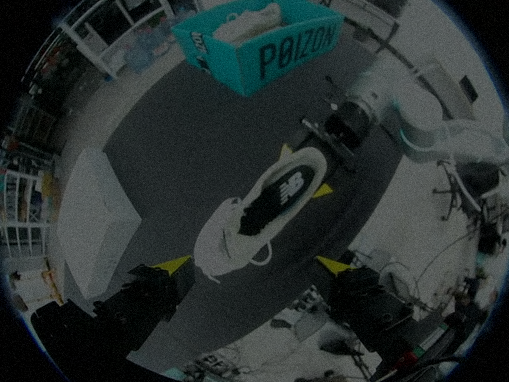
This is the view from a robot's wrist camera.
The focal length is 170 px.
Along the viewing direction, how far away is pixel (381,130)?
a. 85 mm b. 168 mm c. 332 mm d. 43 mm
c

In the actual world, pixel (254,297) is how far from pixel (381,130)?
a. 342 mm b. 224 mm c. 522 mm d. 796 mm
c

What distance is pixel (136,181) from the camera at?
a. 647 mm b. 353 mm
b

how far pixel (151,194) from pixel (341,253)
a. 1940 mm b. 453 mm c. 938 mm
b

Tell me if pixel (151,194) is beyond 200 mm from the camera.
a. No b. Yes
b

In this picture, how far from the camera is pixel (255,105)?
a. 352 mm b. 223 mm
a

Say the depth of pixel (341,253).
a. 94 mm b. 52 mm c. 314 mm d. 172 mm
c

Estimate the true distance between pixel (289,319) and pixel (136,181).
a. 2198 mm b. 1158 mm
b

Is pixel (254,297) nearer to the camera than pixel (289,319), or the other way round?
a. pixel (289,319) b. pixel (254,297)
b

